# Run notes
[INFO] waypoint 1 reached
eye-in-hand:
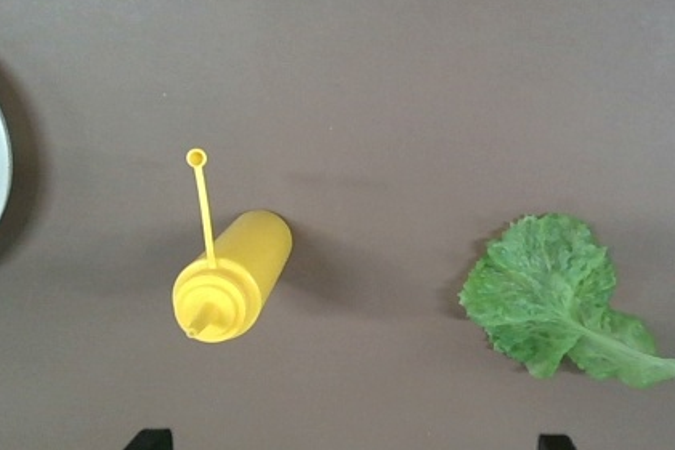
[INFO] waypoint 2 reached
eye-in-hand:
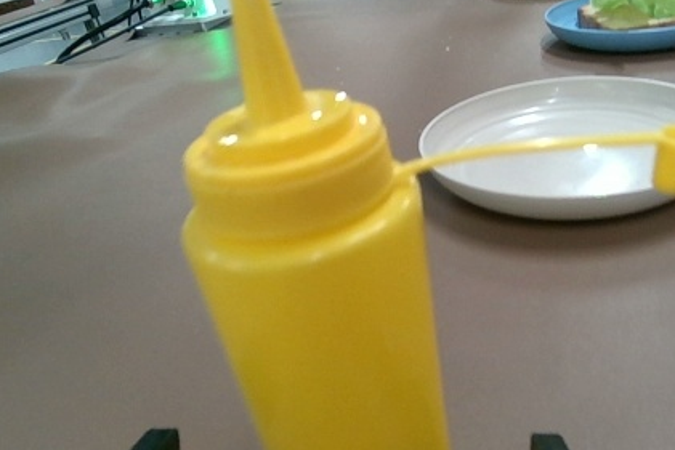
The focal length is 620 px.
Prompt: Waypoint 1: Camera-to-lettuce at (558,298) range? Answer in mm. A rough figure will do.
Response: 454 mm.

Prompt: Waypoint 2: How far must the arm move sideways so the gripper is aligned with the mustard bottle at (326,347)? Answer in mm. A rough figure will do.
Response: 3 mm left.

